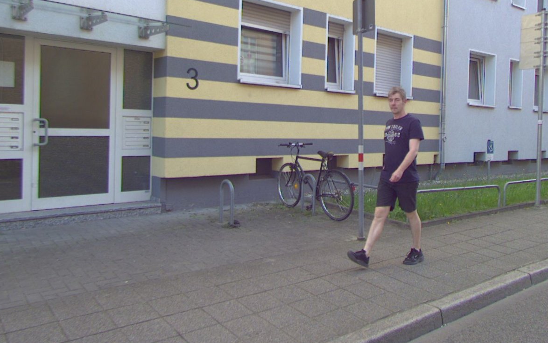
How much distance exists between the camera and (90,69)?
315 inches

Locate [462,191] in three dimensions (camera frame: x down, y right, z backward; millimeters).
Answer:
(371, 3600, -8661)

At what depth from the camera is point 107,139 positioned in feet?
21.7

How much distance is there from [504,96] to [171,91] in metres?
9.46

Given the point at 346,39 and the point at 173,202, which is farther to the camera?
the point at 346,39

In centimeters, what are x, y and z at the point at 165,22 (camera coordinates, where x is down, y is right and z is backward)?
(-178, -135, -575)

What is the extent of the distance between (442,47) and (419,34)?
910 millimetres

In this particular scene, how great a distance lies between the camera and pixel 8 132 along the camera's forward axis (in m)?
5.93

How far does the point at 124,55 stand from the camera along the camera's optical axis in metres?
6.61

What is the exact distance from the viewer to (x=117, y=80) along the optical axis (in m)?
6.62

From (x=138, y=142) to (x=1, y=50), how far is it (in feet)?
6.57

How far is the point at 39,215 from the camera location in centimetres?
589

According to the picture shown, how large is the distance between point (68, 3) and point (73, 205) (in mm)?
2483

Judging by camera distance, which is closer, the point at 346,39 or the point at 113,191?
the point at 113,191

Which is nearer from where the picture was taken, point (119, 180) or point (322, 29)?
point (119, 180)

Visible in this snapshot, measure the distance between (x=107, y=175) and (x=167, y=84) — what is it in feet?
4.80

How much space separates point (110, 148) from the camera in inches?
260

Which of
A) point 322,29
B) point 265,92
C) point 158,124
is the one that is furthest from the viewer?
point 322,29

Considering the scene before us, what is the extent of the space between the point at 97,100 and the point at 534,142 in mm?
12025

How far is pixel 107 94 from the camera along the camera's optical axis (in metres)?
6.58

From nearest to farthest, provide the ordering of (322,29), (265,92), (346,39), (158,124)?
(158,124) → (265,92) → (322,29) → (346,39)

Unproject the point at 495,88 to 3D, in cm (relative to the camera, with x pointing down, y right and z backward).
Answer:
(-214, 593, -1184)

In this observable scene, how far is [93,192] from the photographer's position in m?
6.59
